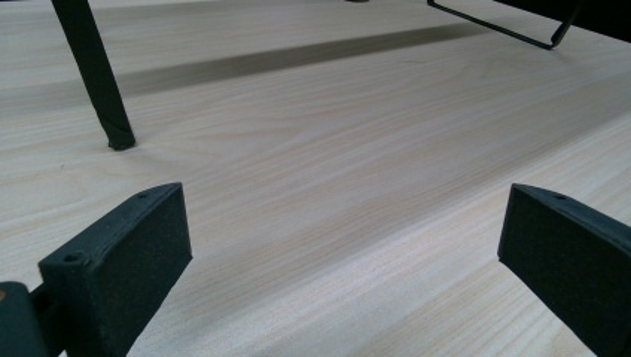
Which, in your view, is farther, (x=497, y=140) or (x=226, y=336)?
(x=497, y=140)

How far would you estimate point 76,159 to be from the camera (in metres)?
0.22

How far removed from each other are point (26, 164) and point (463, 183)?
29.4cm

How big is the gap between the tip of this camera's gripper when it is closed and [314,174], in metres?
0.11

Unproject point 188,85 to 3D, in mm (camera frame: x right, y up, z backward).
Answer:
(-122, 89, -308)

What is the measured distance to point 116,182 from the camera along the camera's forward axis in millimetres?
206

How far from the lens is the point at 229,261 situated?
0.17 metres

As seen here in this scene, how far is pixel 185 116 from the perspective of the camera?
26.7 cm

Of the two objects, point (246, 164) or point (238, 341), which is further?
point (246, 164)

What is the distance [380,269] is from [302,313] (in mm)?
46

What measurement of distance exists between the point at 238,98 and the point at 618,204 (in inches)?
11.93

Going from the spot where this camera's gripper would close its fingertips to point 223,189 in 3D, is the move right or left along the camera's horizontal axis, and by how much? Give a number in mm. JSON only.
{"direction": "left", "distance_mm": 68}

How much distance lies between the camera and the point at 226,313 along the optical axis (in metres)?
0.15

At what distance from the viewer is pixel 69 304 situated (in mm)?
63

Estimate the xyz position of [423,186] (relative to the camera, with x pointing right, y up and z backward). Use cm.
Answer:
(7.4, -0.5, -22.1)

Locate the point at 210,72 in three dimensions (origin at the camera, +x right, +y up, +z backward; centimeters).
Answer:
(-10.9, 11.1, -33.4)

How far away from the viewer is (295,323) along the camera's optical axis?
0.14m

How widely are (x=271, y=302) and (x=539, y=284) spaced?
0.359 ft

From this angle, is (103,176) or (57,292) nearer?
(57,292)

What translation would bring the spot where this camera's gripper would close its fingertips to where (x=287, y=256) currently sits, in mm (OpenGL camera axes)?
(-24, -34, -57)

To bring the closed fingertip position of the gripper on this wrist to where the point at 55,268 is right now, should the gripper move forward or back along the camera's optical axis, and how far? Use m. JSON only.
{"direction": "back", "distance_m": 0.052}

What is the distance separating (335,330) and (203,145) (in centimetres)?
16.1

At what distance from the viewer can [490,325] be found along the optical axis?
15.0cm

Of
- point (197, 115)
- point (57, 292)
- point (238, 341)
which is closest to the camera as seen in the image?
point (57, 292)

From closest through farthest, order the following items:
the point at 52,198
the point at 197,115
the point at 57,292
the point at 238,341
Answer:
the point at 57,292 → the point at 238,341 → the point at 52,198 → the point at 197,115

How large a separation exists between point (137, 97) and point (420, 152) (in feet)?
0.81

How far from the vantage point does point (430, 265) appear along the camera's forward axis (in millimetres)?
172
